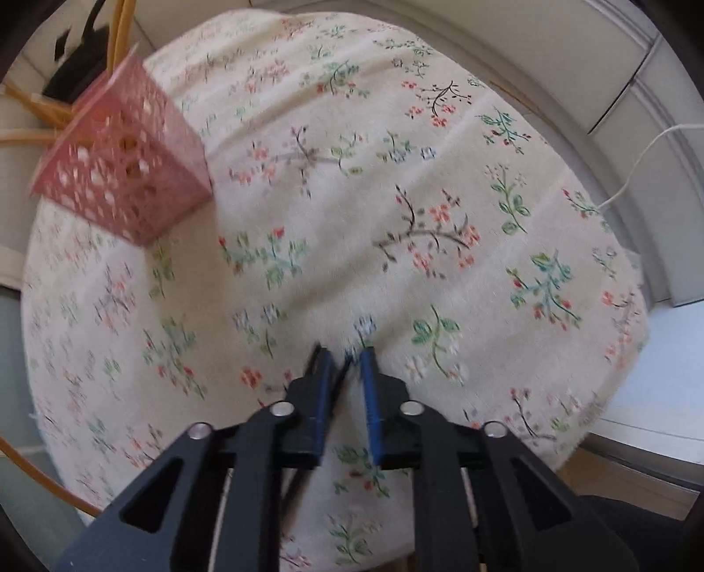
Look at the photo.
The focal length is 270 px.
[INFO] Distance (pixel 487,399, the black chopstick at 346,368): 0.07 m
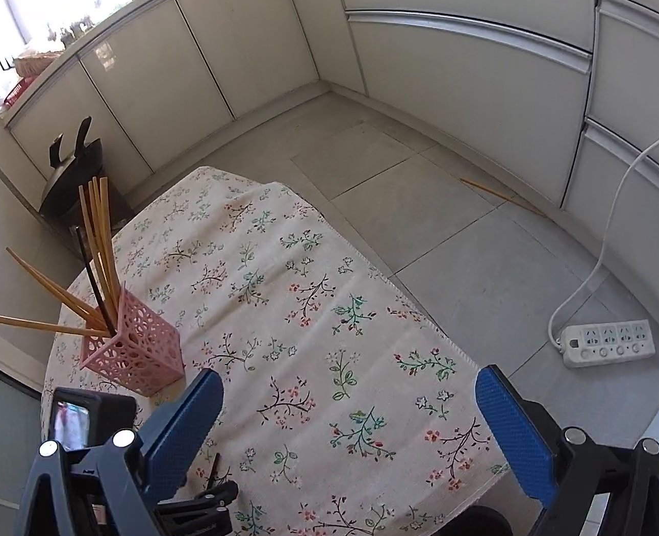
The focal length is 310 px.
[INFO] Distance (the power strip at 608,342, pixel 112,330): 0.70 m
